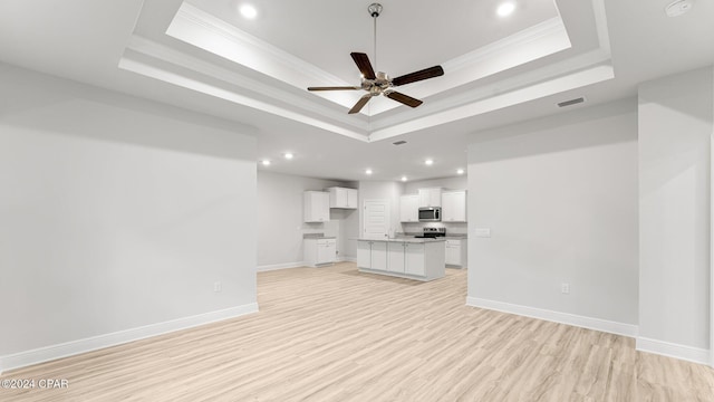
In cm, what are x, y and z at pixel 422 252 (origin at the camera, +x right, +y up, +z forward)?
(141, -112, 683)

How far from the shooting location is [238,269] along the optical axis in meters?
4.40

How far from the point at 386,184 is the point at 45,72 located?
863 cm

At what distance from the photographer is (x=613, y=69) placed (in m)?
3.06

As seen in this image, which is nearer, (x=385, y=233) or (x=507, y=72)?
(x=507, y=72)

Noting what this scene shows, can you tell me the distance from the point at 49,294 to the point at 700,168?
625cm

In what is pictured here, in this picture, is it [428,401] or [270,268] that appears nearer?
[428,401]

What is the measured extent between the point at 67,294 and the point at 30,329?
1.21 ft

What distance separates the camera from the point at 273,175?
8898 mm

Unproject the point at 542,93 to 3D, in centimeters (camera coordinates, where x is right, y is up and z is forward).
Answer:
(209, 121, 357)

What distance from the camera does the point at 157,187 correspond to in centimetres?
371

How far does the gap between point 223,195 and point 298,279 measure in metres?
3.41

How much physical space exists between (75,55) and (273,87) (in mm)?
1810

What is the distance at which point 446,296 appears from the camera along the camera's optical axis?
5477 millimetres

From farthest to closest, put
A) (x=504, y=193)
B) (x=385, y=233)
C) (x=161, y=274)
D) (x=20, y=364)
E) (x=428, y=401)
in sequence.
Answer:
(x=385, y=233) → (x=504, y=193) → (x=161, y=274) → (x=20, y=364) → (x=428, y=401)

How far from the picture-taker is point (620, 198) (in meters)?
3.72

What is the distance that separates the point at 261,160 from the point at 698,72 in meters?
6.84

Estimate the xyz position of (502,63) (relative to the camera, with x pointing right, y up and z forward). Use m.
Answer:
(1.60, 1.52, 3.49)

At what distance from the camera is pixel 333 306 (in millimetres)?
4852

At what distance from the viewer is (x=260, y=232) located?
849cm

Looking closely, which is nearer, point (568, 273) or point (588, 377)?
point (588, 377)

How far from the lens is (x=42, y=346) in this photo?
2947 millimetres

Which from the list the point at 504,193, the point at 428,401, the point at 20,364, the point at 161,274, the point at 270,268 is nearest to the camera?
the point at 428,401
